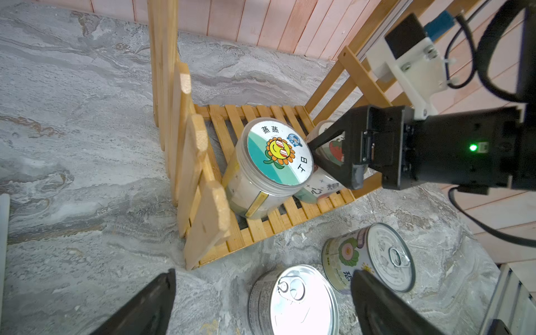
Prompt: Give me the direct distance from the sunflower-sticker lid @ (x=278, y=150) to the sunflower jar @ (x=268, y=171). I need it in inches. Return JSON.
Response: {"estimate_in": 1.1}

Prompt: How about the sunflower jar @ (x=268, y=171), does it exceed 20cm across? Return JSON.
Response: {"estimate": false}

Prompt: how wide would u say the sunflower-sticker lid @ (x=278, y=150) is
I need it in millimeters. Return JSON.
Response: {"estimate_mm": 74}

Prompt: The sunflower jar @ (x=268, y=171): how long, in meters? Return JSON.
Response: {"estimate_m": 0.111}

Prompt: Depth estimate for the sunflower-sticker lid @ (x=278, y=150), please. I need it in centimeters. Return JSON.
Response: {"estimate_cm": 18.9}

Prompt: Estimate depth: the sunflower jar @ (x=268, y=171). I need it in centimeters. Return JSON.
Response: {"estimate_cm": 17.2}

